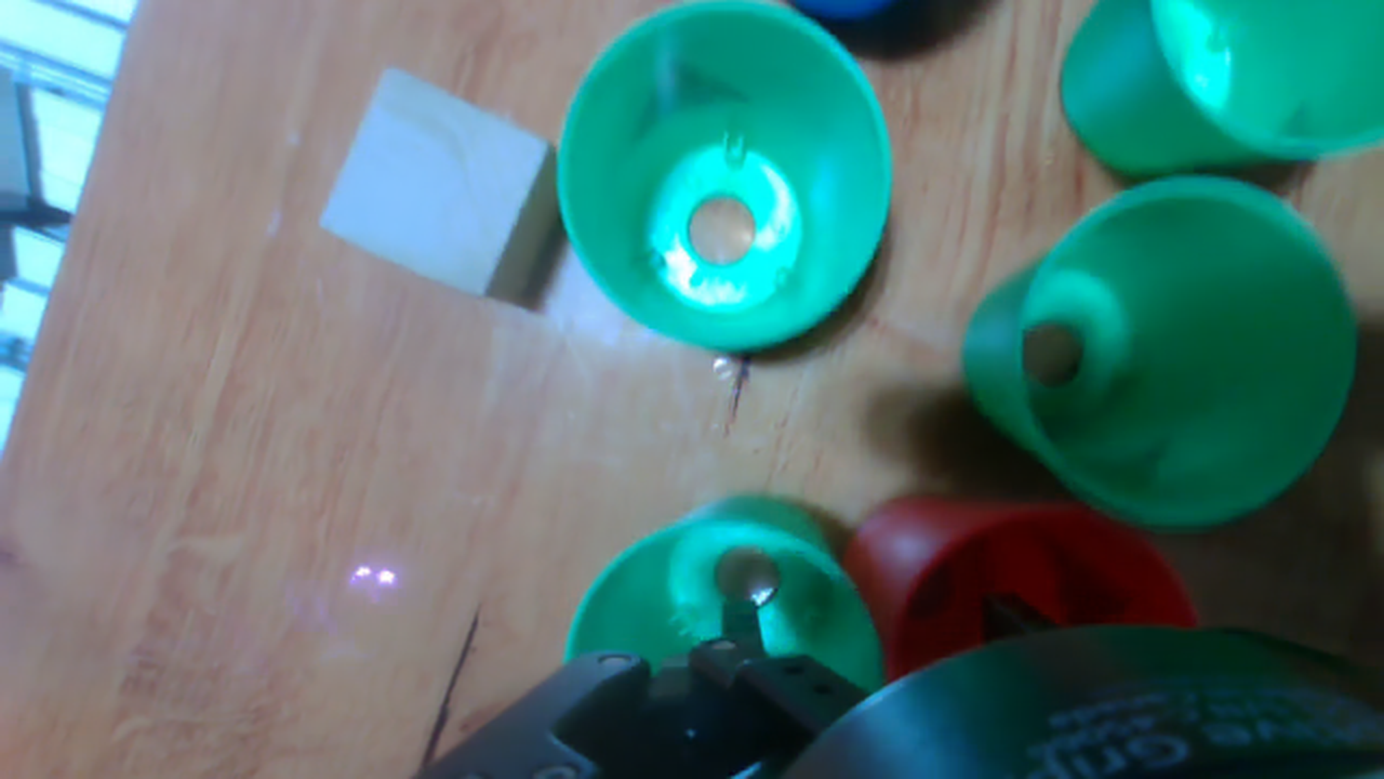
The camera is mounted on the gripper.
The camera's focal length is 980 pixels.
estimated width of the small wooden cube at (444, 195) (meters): 0.061
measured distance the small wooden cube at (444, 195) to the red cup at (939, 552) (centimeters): 15.9
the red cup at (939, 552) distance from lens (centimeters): 22.1
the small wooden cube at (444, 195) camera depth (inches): 10.5
